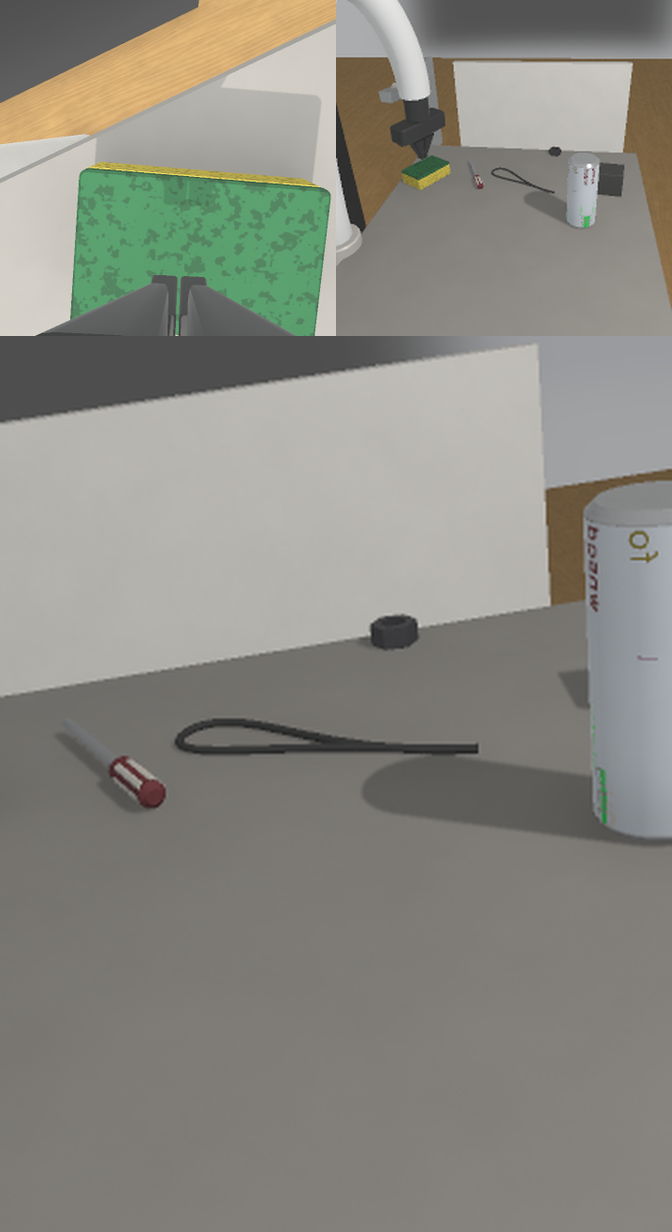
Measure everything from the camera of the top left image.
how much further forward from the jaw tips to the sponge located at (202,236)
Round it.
approximately 0.03m

